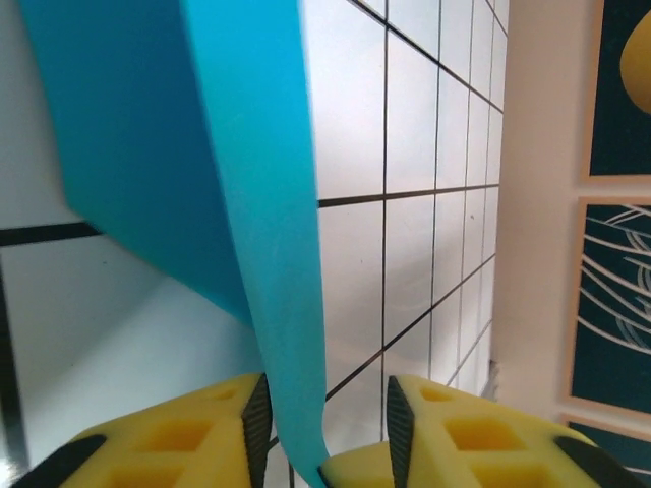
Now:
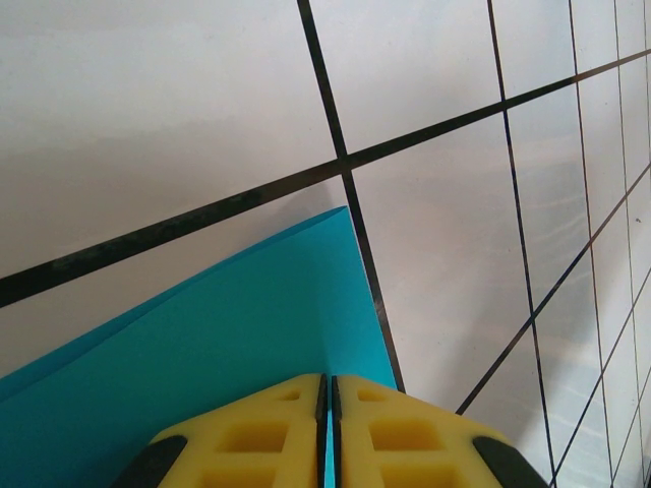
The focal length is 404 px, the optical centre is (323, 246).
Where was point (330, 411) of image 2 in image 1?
on the gripper
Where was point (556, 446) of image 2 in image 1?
[388, 326]
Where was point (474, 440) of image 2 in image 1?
on the gripper
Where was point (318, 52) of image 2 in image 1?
out of view
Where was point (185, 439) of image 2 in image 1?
on the gripper
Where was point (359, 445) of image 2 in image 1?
on the gripper
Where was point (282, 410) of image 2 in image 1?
on the gripper
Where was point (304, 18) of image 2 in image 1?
out of view
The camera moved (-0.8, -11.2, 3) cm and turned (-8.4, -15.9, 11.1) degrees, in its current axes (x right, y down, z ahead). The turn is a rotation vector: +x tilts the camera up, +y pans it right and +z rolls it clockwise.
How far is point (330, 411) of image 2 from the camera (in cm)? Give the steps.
Match in image 1: it moves with the camera, so can't triangulate
Depth by eye ≈ 9.3 cm
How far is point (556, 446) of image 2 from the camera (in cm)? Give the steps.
Match in image 1: (388, 326)
Lens distortion: small
Corrected for the turn = (388, 326) rotated by (8.4, 15.9, -11.1) degrees = (519, 244)
Shift in y = 244 - 446 = -202 px
Pixels from centre = 244 - 246 = -2 px
Depth = (focal length · move down - pixels from centre · move ahead) / shift = (404 · (-11.2) - (-2) · 3) / (-202) = (-4524.8 - (-6)) / (-202) = -4518.8 / (-202) = 22.4 cm
